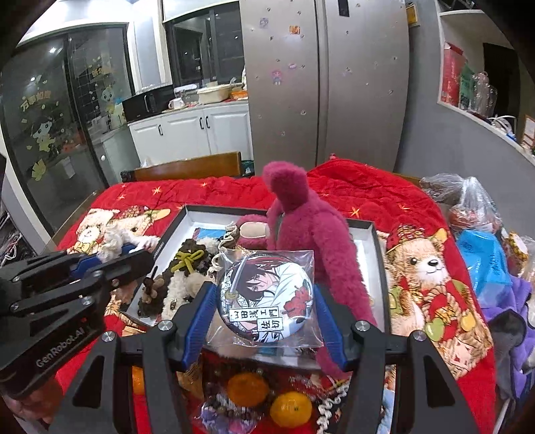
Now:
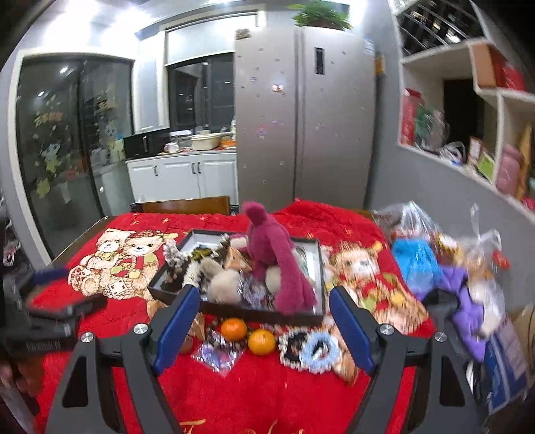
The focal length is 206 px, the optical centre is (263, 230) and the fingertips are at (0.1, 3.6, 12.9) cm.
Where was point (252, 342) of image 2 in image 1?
[277, 411]
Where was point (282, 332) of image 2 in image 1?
[322, 389]
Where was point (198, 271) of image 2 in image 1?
[184, 291]
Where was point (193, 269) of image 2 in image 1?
[176, 287]
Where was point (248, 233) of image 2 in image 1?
[271, 216]
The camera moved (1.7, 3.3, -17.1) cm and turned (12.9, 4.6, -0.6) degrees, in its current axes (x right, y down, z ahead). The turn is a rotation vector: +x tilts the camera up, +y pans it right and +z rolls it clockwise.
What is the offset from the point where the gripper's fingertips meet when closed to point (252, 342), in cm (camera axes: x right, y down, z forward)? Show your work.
Match in image 1: (277, 411)
Lens distortion: too large to triangulate
Estimated depth ≈ 26.1 cm
Right of the camera ≈ -1.5 cm
Down from the camera ≈ 16.0 cm
Offset = (right, down, depth) − fingertips = (-1.5, 16.0, 26.1) − (0.1, 3.6, 12.9) = (-1.6, 12.4, 13.2) cm
Between the fingers? no
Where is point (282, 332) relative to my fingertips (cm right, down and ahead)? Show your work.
Match in image 1: (322, 389)
Lens distortion: too large to triangulate
Estimated depth ≈ 29.4 cm
Right of the camera ≈ 3.0 cm
Down from the camera ≈ 16.1 cm
Offset = (right, down, depth) − fingertips = (3.0, 16.1, 29.4) − (0.1, 3.6, 12.9) = (2.9, 12.5, 16.5) cm
Between the fingers? no
